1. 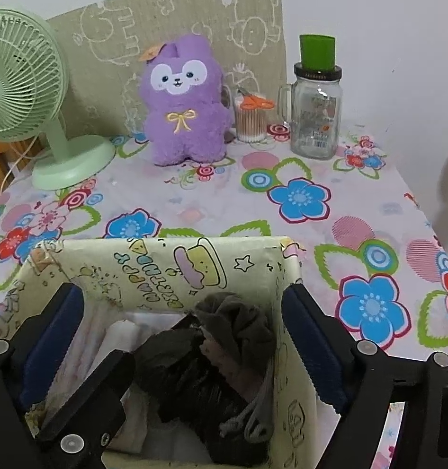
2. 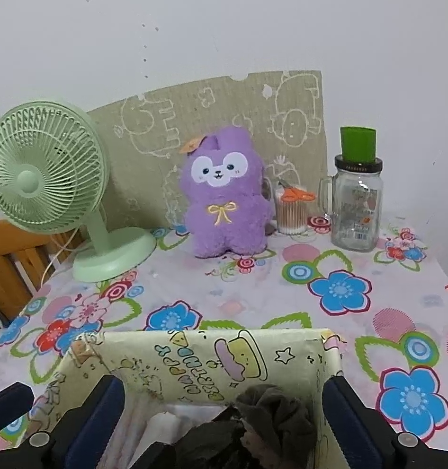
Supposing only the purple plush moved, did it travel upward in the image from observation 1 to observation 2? no
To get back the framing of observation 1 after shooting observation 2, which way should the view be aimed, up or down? down
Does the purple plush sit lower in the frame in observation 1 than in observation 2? no
